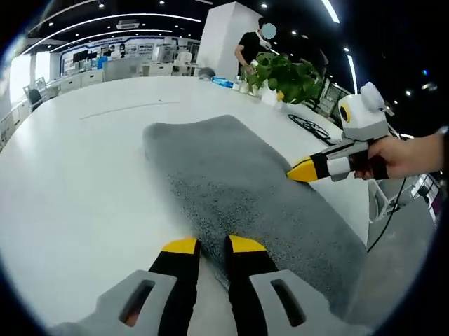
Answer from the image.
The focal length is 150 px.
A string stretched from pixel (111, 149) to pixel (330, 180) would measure 43 centimeters.
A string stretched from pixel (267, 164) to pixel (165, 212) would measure 15 centimeters.
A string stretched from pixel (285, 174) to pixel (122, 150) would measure 25 centimeters.
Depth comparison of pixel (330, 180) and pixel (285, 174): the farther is pixel (330, 180).
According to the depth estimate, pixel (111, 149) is 19 centimeters from the camera.
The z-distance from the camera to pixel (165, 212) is 14 centimeters.
